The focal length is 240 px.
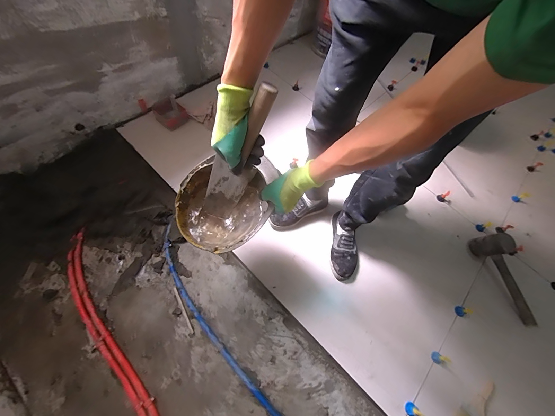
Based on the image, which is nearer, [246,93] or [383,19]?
[246,93]

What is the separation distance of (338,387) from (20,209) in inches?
44.76

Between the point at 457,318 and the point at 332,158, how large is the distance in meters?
0.79

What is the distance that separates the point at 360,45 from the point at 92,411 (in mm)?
1037

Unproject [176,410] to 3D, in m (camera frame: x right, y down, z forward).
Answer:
(-0.262, 0.524, 0.624)

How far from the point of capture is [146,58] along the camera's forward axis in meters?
0.86

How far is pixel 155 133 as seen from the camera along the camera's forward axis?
0.97 m

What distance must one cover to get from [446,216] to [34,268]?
4.713 feet

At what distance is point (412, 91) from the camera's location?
0.942 ft

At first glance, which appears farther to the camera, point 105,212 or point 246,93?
point 105,212

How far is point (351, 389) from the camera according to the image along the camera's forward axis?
70.0cm

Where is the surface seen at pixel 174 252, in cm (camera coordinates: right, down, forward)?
(-34.3, 14.7, 80.2)

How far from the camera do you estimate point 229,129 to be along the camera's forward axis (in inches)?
15.53

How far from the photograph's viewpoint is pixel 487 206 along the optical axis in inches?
39.67

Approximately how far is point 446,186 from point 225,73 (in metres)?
1.04

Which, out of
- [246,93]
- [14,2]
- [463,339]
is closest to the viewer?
[246,93]

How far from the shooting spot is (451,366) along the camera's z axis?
739 millimetres

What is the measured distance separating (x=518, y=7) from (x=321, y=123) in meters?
0.41

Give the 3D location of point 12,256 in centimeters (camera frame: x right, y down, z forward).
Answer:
(-80.5, 14.9, 73.3)

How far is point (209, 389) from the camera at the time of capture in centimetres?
65.7

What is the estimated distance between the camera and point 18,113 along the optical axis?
2.346 ft

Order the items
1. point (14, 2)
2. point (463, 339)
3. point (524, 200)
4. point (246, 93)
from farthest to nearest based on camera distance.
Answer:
point (524, 200) > point (463, 339) > point (14, 2) > point (246, 93)

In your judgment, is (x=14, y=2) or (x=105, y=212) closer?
(x=14, y=2)
